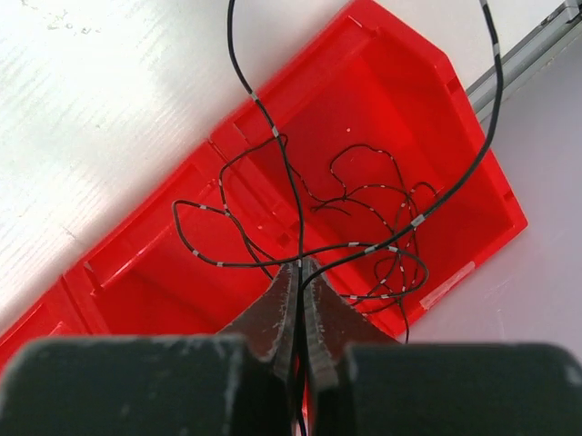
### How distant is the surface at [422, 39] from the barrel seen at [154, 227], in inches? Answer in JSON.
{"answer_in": null}

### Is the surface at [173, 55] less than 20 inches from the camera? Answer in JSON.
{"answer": true}

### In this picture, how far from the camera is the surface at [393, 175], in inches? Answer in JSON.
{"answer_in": 11.7}

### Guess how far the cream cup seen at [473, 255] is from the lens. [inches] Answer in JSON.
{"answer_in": null}

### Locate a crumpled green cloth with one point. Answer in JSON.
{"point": null}

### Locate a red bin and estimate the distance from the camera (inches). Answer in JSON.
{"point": [426, 100], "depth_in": 9.0}

